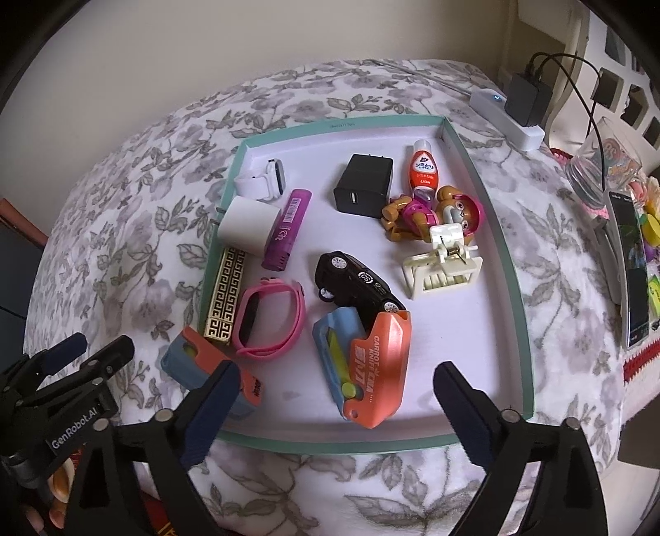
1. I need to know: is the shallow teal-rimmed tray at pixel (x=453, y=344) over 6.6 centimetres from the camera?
yes
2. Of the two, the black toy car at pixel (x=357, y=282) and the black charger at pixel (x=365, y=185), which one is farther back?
The black charger sits farther back.
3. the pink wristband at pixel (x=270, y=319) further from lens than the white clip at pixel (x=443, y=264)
yes
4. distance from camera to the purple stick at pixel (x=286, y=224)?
Close to 207 millimetres.
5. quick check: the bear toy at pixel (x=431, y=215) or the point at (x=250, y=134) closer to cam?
It's the bear toy at pixel (x=431, y=215).
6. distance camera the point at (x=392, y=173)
Its depth is about 205 millimetres.
